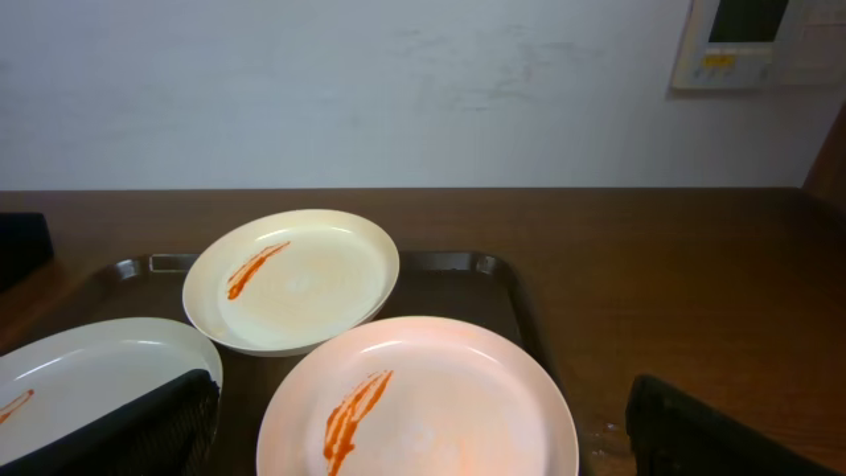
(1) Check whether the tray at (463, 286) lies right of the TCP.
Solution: Yes.
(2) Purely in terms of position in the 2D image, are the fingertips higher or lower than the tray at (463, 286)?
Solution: Lower.
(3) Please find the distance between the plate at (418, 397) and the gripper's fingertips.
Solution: Approximately 21.3 centimetres.
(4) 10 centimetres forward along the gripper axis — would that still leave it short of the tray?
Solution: Yes.
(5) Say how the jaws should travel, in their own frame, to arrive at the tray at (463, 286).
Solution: 4.1 centimetres right, 14.5 centimetres down, 28.7 centimetres forward.
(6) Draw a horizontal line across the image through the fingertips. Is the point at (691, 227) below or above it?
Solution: Above.
